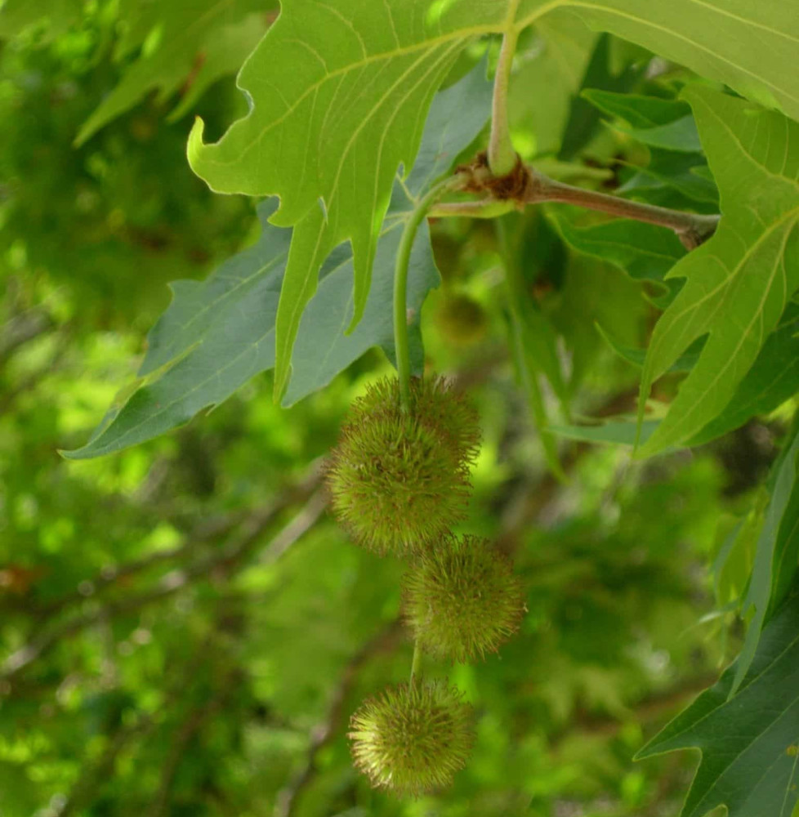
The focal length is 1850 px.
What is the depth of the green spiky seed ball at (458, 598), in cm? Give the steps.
Edges: (465, 536), (465, 661)
Actual span ≈ 2.3 cm
Apparent span = 661 - 536 = 125 px
Distance = focal length · actual span / apparent span = 1850 · 2.3 / 125 = 34.0 cm
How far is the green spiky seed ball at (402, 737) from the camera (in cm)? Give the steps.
Edges: (347, 735), (473, 735)
Actual span ≈ 2.3 cm
Apparent span = 473 - 347 = 126 px
Distance = focal length · actual span / apparent span = 1850 · 2.3 / 126 = 33.8 cm
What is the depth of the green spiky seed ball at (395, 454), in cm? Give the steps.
Edges: (391, 377), (391, 553)
Actual span ≈ 3.1 cm
Apparent span = 553 - 377 = 176 px
Distance = focal length · actual span / apparent span = 1850 · 3.1 / 176 = 32.6 cm
